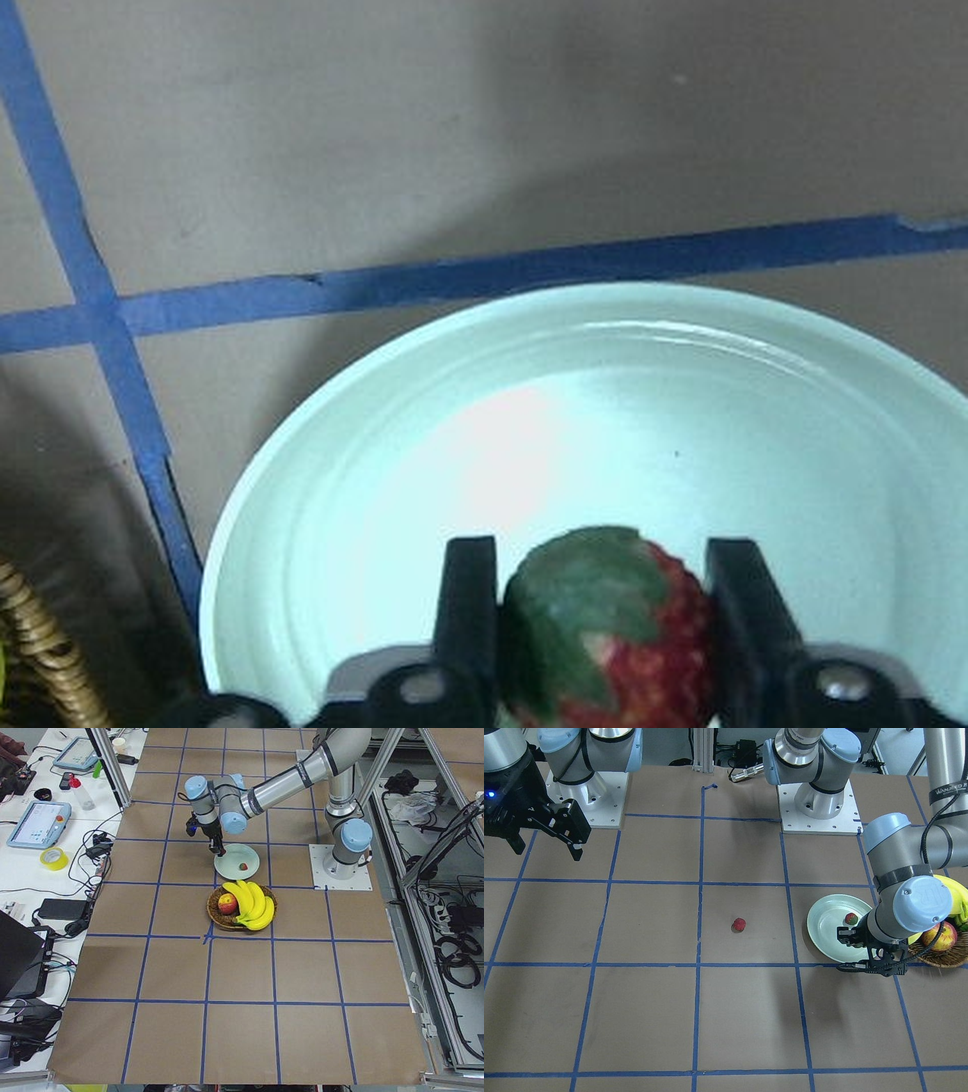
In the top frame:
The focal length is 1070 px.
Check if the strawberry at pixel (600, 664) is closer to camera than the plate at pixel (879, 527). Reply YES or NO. YES
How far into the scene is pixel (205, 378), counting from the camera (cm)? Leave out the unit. 24.9
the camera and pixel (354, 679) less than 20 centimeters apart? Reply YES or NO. YES
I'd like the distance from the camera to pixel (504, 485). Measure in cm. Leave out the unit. 24.5
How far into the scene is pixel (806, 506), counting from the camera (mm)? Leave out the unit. 240
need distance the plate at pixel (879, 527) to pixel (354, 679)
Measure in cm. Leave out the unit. 16.0
